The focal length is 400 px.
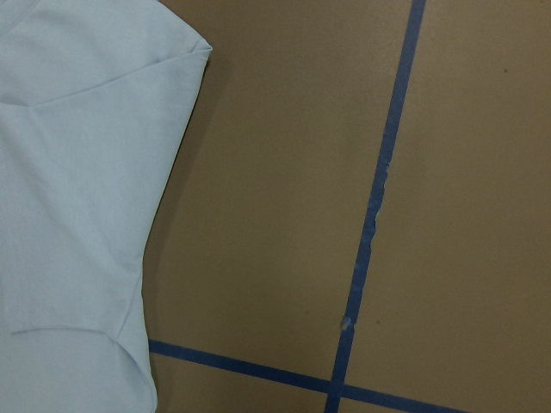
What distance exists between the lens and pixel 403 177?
30.6 centimetres

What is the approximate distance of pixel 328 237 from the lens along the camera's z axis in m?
0.308

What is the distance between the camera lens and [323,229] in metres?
0.308

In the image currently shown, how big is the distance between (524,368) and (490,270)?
7.8cm

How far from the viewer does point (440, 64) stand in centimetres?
30.7

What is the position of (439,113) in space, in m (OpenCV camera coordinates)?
(0.125, -0.071, 0.306)

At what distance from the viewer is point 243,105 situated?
315 mm

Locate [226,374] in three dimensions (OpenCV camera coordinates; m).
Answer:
(-0.038, 0.131, 0.308)

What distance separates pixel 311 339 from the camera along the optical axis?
30.6 centimetres

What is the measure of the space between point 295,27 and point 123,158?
171 millimetres

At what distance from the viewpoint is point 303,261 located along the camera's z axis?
30.8cm

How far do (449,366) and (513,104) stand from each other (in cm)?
20.6

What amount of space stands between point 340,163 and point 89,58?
0.719ft

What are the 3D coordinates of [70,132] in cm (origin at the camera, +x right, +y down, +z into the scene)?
(-16.5, -5.8, 31.8)

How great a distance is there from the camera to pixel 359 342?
0.997 ft

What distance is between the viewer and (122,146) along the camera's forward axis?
314mm

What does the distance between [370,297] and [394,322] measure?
1.02 inches

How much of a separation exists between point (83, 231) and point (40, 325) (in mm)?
82
